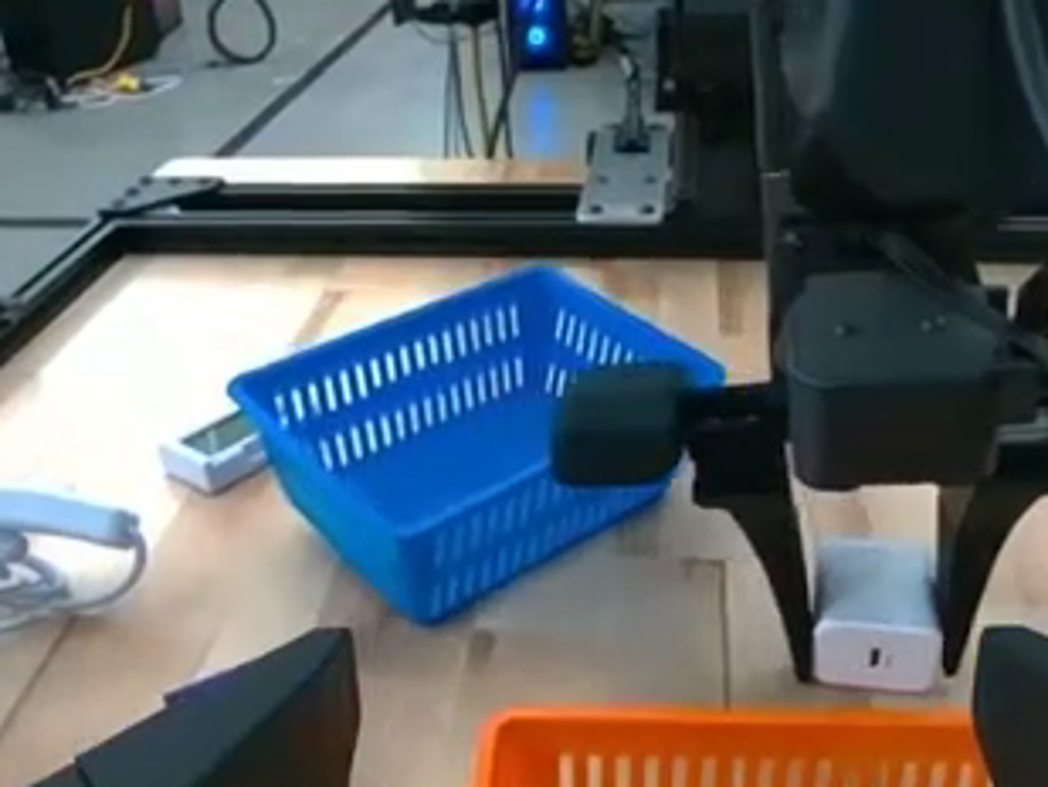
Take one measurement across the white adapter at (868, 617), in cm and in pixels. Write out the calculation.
Real size ~ 3.5 cm
Edge pixels: (819, 617), (934, 617)
Apparent size = 934 - 819 = 115 px
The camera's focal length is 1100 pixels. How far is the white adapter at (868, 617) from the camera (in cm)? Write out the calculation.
Distance = focal length * real size / apparent size = 1100 * 3.5 / 115 = 33.5 cm
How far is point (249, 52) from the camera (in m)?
4.536
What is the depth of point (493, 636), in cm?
37.7
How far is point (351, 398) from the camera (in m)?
0.447
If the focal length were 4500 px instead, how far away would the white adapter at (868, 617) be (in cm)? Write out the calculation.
Distance = focal length * real size / apparent size = 4500 * 3.5 / 115 = 137.0 cm
